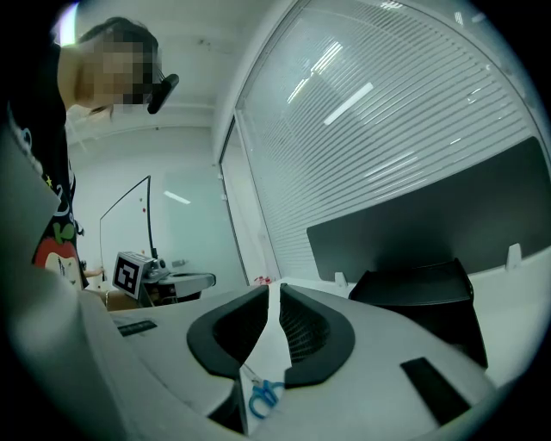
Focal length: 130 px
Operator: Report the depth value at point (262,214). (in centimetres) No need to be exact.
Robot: 89cm from the camera.
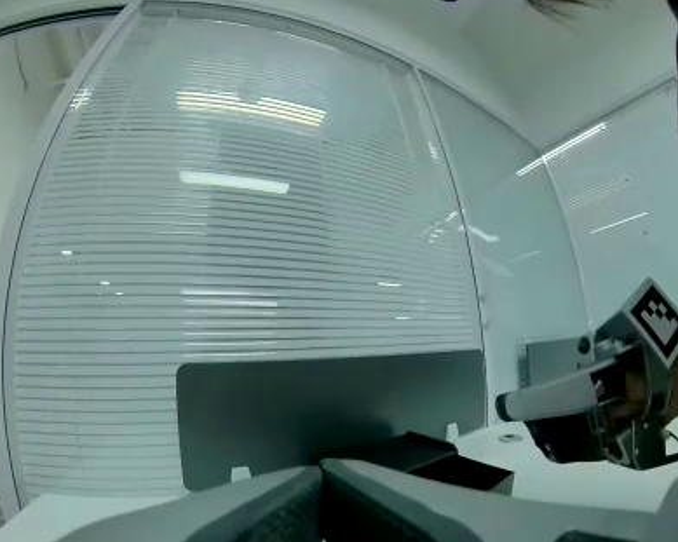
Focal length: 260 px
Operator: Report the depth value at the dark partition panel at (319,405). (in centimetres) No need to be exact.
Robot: 46cm from the camera.
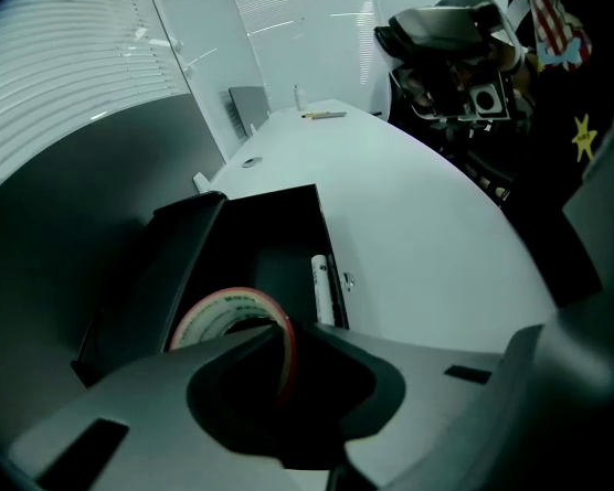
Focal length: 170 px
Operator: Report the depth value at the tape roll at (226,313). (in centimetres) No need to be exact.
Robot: 12cm from the camera.
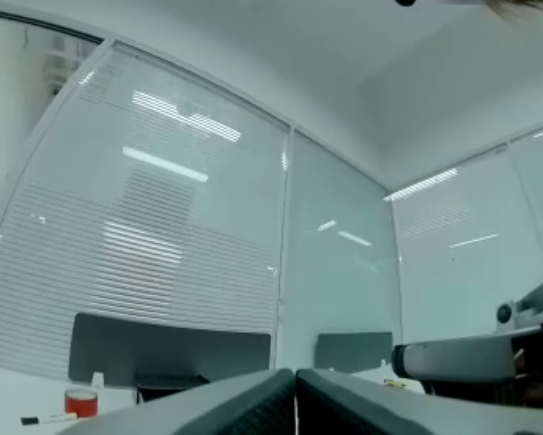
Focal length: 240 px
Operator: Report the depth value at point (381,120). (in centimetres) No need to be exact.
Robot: 250cm from the camera.
